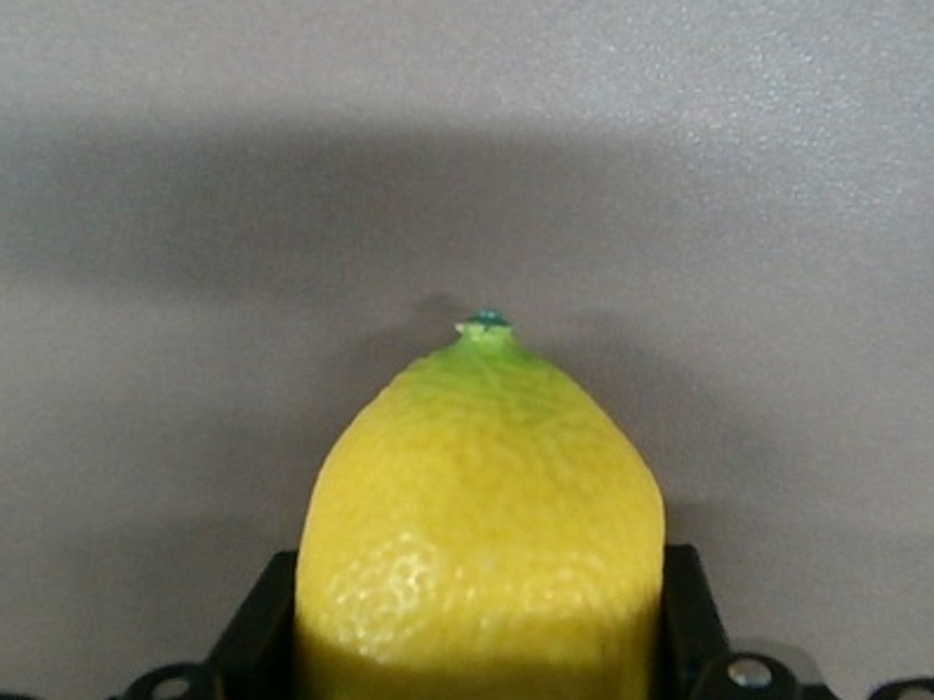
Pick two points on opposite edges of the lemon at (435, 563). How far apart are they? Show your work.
True size ~ 5.3 cm
Edges: (298, 563), (661, 563)
Size in pixels = 661 - 298 = 363 px
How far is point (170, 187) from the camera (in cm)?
16.8
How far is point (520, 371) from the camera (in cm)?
14.3
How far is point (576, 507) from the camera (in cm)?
12.8
